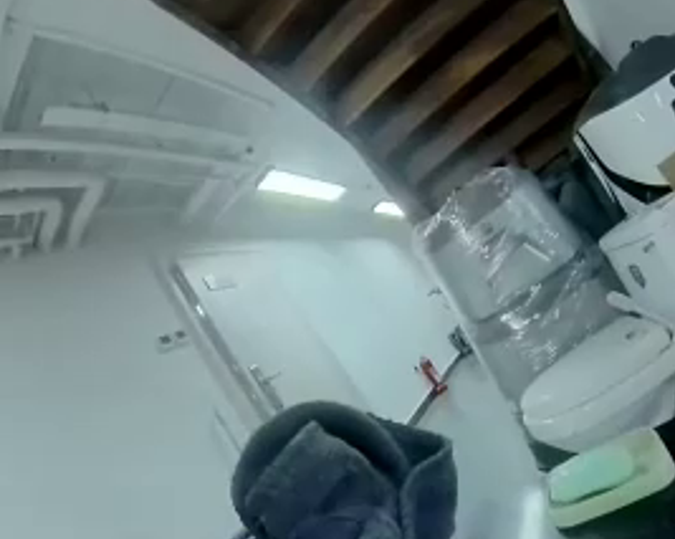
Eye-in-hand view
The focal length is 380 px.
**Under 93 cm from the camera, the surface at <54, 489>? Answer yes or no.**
no

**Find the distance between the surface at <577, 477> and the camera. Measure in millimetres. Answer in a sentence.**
The camera is separated from the surface at <577, 477> by 287 mm.

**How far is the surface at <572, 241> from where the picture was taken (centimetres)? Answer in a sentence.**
The range from the camera to the surface at <572, 241> is 117.4 cm.

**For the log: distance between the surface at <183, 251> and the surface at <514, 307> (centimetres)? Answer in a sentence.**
A string stretched from the surface at <183, 251> to the surface at <514, 307> would measure 214.1 cm.

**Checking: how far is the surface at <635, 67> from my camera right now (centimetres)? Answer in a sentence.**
The camera sees the surface at <635, 67> at a depth of 96.6 cm.

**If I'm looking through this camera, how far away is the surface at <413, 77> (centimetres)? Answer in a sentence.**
Along the camera's viewing axis, the surface at <413, 77> is 192.2 cm out.

